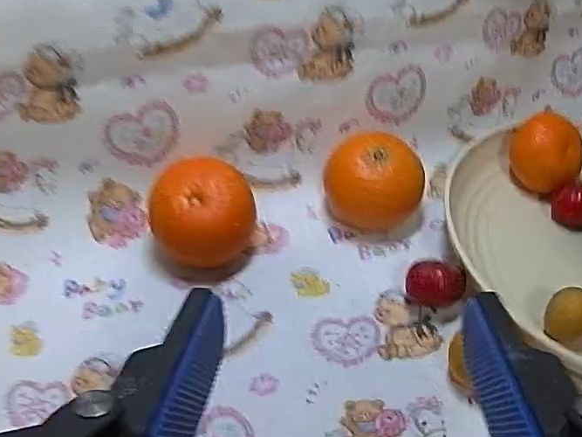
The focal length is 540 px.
Q1. Imagine a barrier running down the left edge of the frame. Which would be nearer to it sideways, the dark red fruit near <576, 204> or the small orange fruit near <202, 199>?
A1. the small orange fruit

Q2. Which is nearer the right edge of the frame, the dark red fruit near <576, 204> or the small orange fruit near <202, 199>?
A2. the dark red fruit

